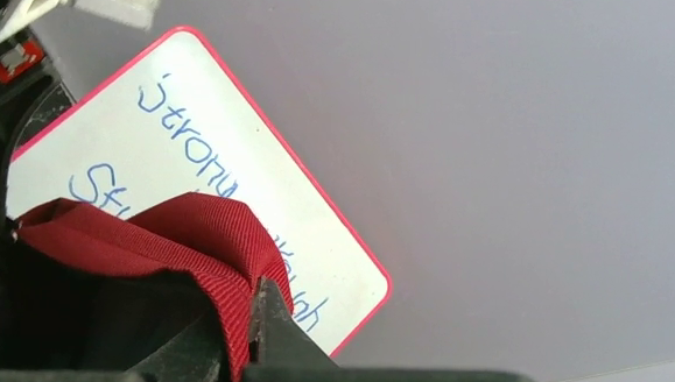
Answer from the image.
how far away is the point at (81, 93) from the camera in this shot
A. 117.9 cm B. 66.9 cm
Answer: B.
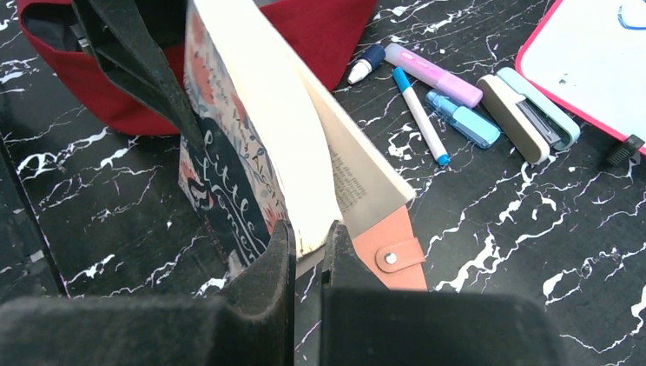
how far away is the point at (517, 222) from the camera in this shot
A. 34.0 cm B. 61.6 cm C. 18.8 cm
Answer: A.
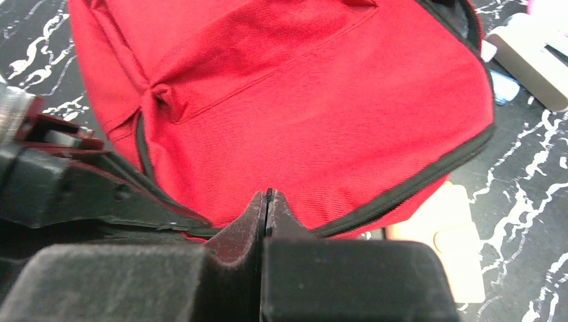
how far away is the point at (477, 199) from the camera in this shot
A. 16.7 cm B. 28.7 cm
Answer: B.
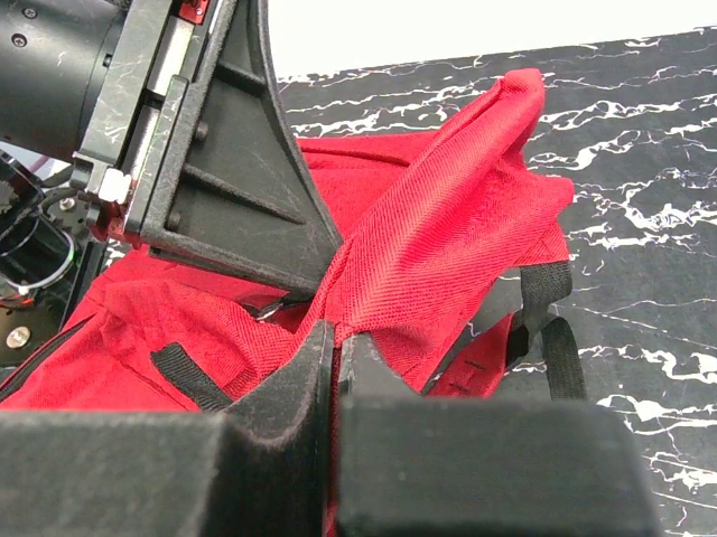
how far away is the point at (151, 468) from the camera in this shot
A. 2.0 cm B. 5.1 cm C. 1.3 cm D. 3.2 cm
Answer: D.
